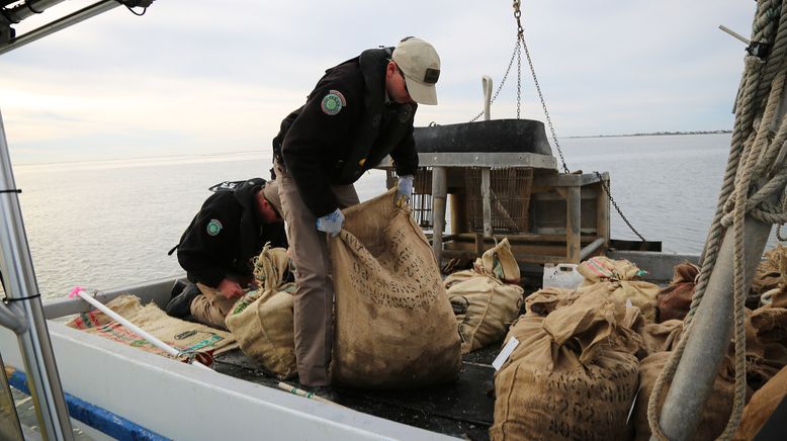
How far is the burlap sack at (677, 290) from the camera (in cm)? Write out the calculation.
Endpoints: (683, 261), (668, 320)
Actual size ≈ 30.6 cm
Size in pixels = √((683 − 668)² + (320 − 261)²) = 61 px
Focal length ≈ 510 px
Depth = focal length × actual size ÷ size in pixels = 510 × 30.6 ÷ 61 = 255.8 cm
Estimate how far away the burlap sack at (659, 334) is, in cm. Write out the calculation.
Endpoints: (640, 333), (683, 325)
Actual size ≈ 18.2 cm
Size in pixels = √((683 − 640)² + (333 − 325)²) = 44 px
Depth = focal length × actual size ÷ size in pixels = 510 × 18.2 ÷ 44 = 211.0 cm
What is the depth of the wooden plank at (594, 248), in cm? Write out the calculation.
Endpoints: (578, 259), (606, 239)
Actual size ≈ 30.7 cm
Size in pixels = √((606 − 578)² + (259 − 239)²) = 34 px
Depth = focal length × actual size ÷ size in pixels = 510 × 30.7 ÷ 34 = 460.5 cm
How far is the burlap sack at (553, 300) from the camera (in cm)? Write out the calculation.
Endpoints: (525, 299), (576, 298)
Actual size ≈ 22.6 cm
Size in pixels = √((576 − 525)² + (299 − 298)²) = 51 px
Depth = focal length × actual size ÷ size in pixels = 510 × 22.6 ÷ 51 = 226.0 cm
